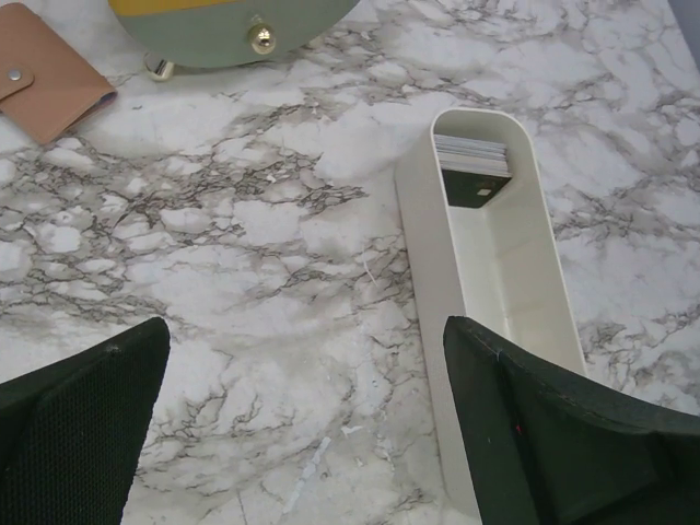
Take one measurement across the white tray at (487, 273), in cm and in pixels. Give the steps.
Actual size ~ 12.1 cm
Edge pixels: (419, 319), (566, 296)
Apparent size = sqrt((566 - 419)**2 + (319 - 296)**2) = 149 px
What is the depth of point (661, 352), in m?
0.498
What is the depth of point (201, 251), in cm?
38.4
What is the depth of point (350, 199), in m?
0.438
